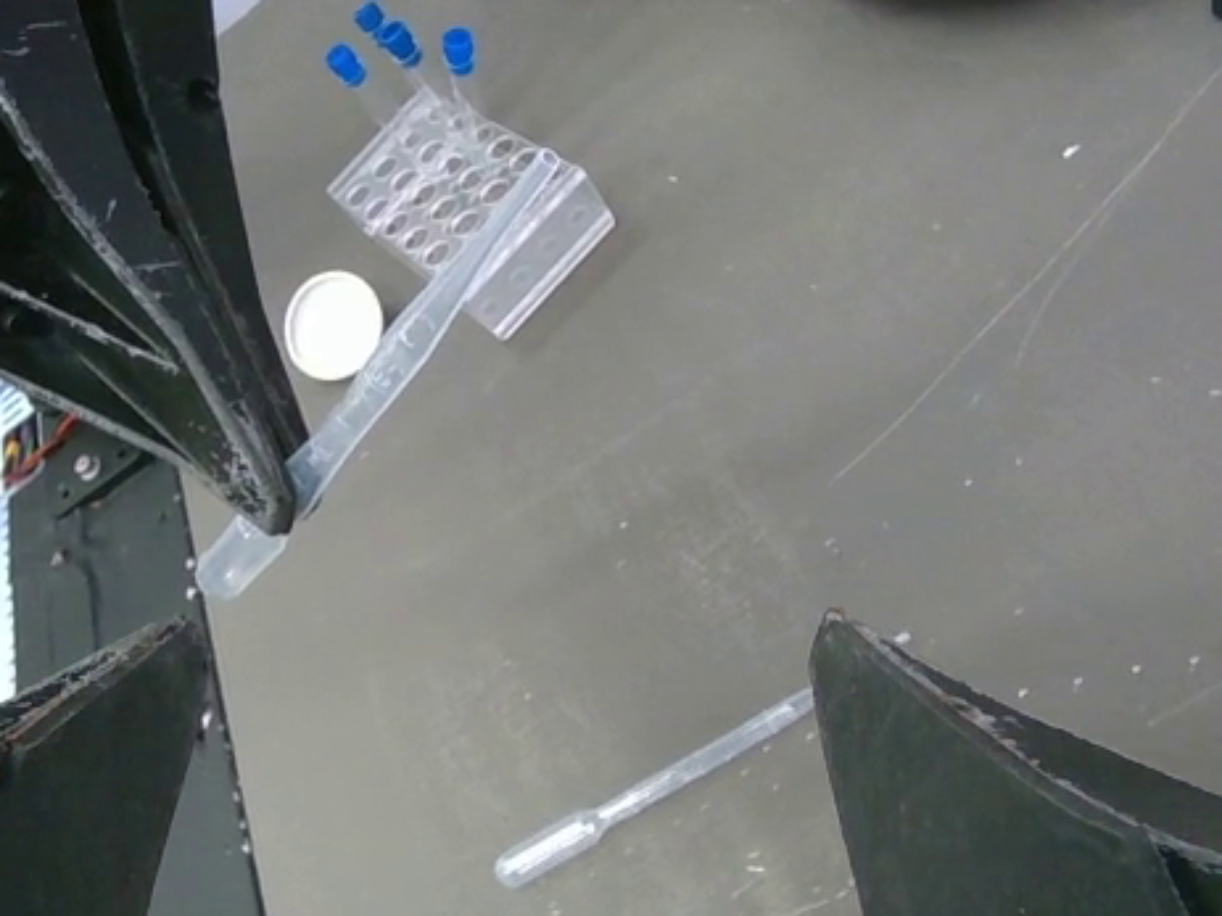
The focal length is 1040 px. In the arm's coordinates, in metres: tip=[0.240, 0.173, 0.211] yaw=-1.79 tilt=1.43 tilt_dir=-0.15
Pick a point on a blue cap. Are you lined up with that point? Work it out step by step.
Blue cap: pixel (460, 40)
Spot straight below the gripper: (815, 886)
Gap right in the picture: about -0.084 m
Gap up in the picture: about 0.337 m
Picture right, in the arm's axes = (cos(yaw), sin(yaw)) = (cos(-1.79), sin(-1.79)) = (-0.217, -0.976)
Picture up, in the arm's axes = (-sin(yaw), cos(yaw)) = (0.976, -0.217)
Move = gap right * picture right + gap up * picture up = -0.084 * (-0.217, -0.976) + 0.337 * (0.976, -0.217) = (0.347, 0.009) m
Goal = tip + move = (0.240, 0.173) + (0.347, 0.009) = (0.587, 0.182) m
Distance to move = sqrt(0.347^2 + 0.009^2) = 0.347 m
Lined up (within 0.02 m)? 0.347 >= 0.02, so no
